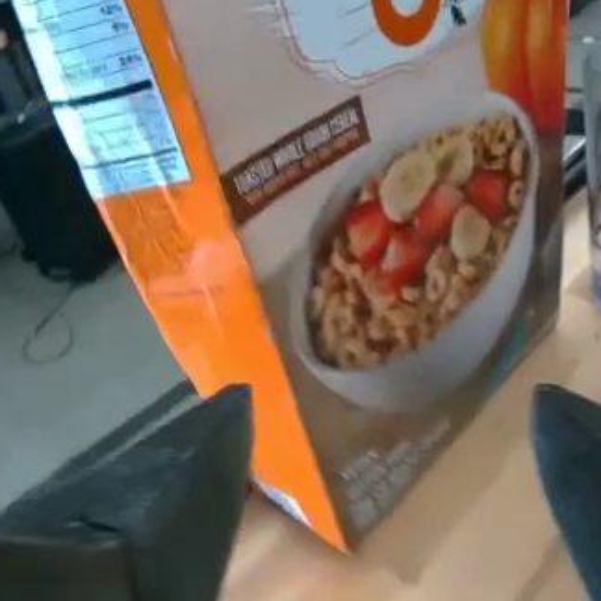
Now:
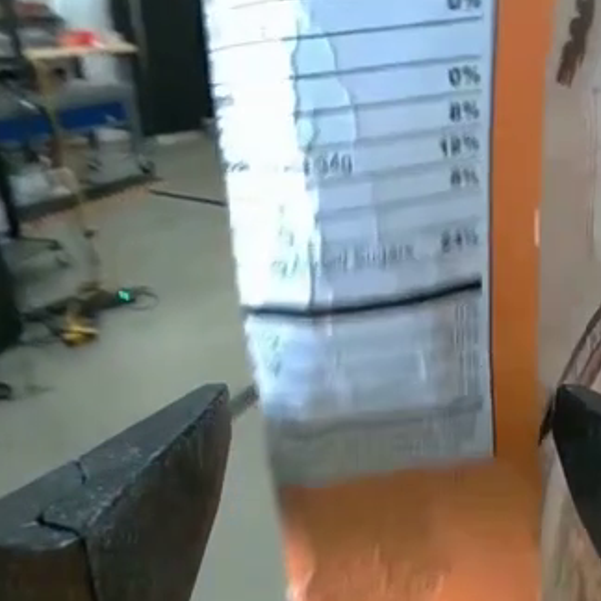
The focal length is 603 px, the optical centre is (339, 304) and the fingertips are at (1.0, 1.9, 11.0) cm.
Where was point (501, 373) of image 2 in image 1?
[181, 133]
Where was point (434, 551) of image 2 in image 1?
[184, 239]
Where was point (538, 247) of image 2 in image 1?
[177, 60]
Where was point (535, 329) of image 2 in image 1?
[189, 105]
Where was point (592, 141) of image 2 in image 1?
out of view
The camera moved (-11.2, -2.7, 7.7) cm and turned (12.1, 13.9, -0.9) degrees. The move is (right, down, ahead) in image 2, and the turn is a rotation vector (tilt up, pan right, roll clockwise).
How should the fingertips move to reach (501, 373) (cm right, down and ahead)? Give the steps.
Same point in image 1: (181, 133)
Lens distortion: small
With the camera's turn undone = (181, 133) rotated by (-12.1, -13.9, 0.9) degrees = (22, 252)
Parallax in x = 22 - 501 = -479 px
Pixels from centre = 22 - 339 = -317 px
Depth = (focal length · move right - pixels from centre · move ahead) / parallax = (603 · (-11.2) - (-317) · 7.7) / (-479) = (-6753.6 - (-2440.9)) / (-479) = -4312.7 / (-479) = 9.0 cm
Right of the camera = (x - centre x) · depth / focal length = (501 - 339) · 9.0 / 603 = 2.4 cm
Down from the camera = (y - centre y) · depth / focal length = (373 - 304) · 9.0 / 603 = 1.0 cm
Offset = (right, down, depth) - fingertips = (2.4, 1.0, 9.0) - (1.0, 1.9, 11.0) = (1.4, -0.9, -2.0) cm
If I closed now, would that point be between the fingertips? maybe
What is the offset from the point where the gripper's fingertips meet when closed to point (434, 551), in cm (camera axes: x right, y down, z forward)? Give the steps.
Same point in image 1: (184, 239)
Lens distortion: small
With the camera's turn undone = (184, 239) rotated by (-12.1, -13.9, 0.9) degrees = (14, 363)
Parallax in x = 14 - 434 = -420 px
Pixels from centre = 14 - 339 = -325 px
Depth = (focal length · move right - pixels from centre · move ahead) / parallax = (603 · (-11.2) - (-325) · 7.7) / (-420) = (-6753.6 - (-2502.5)) / (-420) = -4251.1 / (-420) = 10.1 cm
Right of the camera = (x - centre x) · depth / focal length = (434 - 339) · 10.1 / 603 = 1.6 cm
Down from the camera = (y - centre y) · depth / focal length = (551 - 304) · 10.1 / 603 = 4.1 cm
Offset = (right, down, depth) - fingertips = (1.6, 4.1, 10.1) - (1.0, 1.9, 11.0) = (0.6, 2.2, -0.9) cm
If I closed now, would that point be between the fingertips? no
